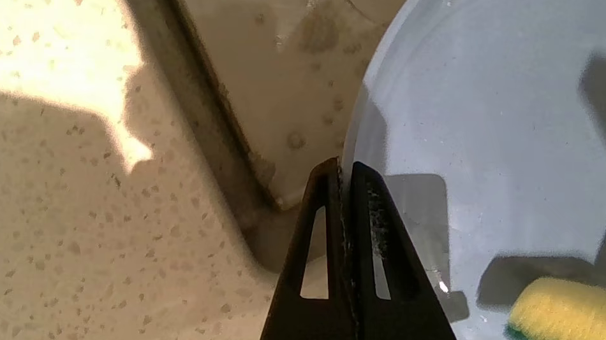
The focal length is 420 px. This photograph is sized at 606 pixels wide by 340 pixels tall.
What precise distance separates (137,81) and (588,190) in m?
0.191

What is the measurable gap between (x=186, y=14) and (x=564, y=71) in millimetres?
154

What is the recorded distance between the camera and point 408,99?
147 mm

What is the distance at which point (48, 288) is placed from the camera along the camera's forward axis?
149 millimetres

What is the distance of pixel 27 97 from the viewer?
153mm

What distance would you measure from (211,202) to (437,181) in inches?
3.38

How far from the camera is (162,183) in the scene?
156 millimetres

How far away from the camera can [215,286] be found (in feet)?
0.511

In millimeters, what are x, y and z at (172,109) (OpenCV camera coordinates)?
(-50, -23, 159)

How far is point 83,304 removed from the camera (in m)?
0.150

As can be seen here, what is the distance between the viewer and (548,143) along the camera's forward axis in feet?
0.555

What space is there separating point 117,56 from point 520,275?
7.21 inches

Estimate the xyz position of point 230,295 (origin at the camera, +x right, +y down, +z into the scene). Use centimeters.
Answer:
(-2.8, 4.8, 15.6)

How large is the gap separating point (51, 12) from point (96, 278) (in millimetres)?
100

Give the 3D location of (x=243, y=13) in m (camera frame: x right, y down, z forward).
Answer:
(-0.025, -0.066, 0.178)

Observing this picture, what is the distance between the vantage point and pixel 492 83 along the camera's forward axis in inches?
6.19

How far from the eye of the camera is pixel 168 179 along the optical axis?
0.514 feet
